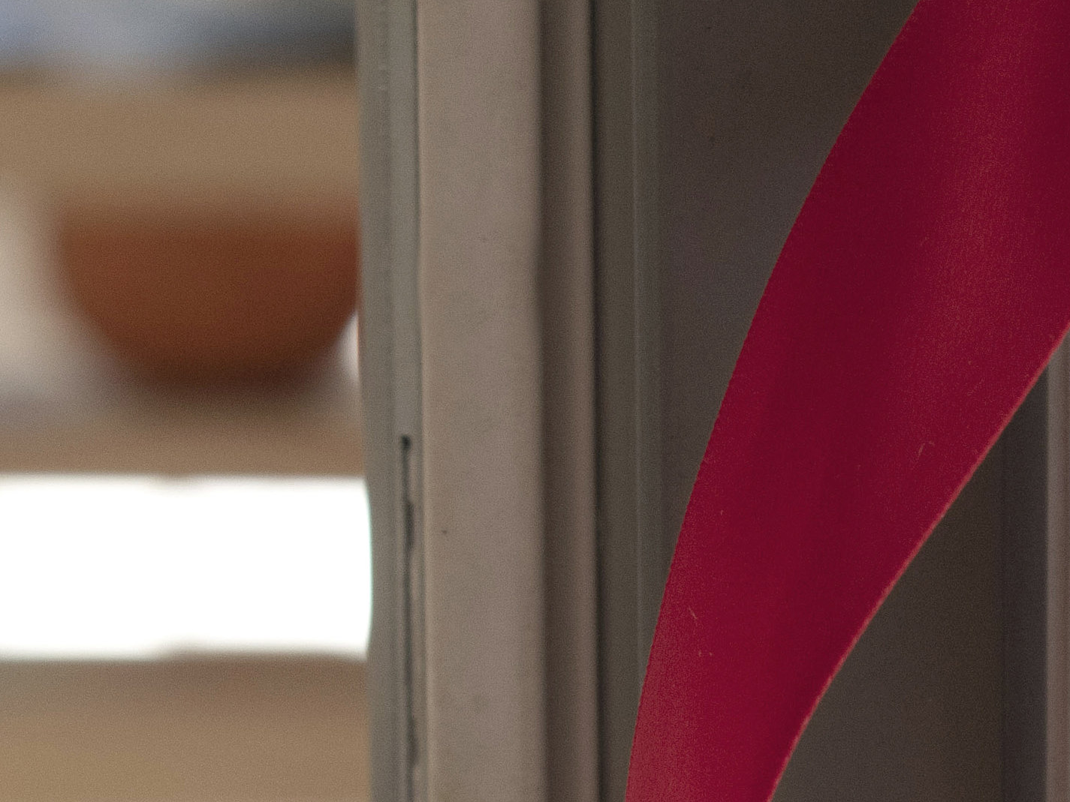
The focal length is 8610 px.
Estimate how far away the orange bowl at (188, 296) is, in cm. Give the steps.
Opposite edges: (63, 281), (358, 285)
True size ≈ 8.1 cm
Size in the image = √((358 − 63)² + (285 − 281)²) = 295 px
Distance = focal length × true size / size in the image = 8610 × 8.1 / 295 = 236.4 cm
